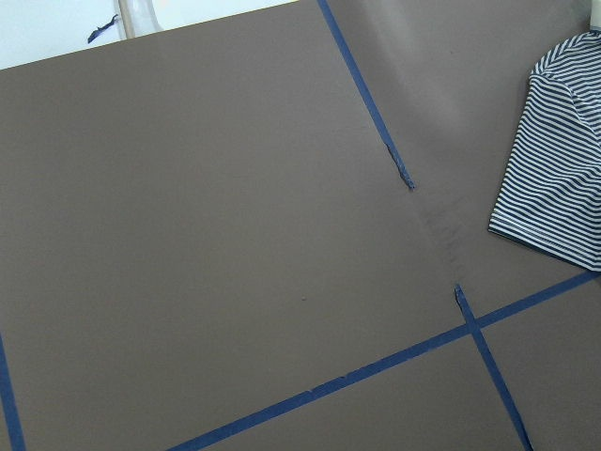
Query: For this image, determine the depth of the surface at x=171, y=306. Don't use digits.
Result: Three hundred ninety-one millimetres
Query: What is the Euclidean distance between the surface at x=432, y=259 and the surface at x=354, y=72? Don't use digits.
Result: Two hundred twenty-one millimetres
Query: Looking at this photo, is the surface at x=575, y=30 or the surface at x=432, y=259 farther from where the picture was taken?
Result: The surface at x=575, y=30
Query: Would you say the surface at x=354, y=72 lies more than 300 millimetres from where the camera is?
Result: Yes
